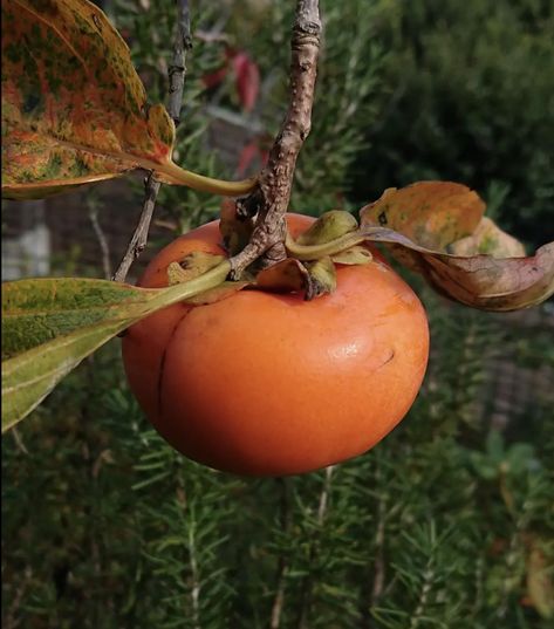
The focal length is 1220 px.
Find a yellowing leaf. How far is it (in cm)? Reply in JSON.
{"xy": [458, 247], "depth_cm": 35.1}
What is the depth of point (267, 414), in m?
0.293
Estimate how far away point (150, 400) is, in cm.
30.6
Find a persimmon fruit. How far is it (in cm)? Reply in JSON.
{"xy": [278, 367], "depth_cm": 29.0}
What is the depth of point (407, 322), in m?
0.309
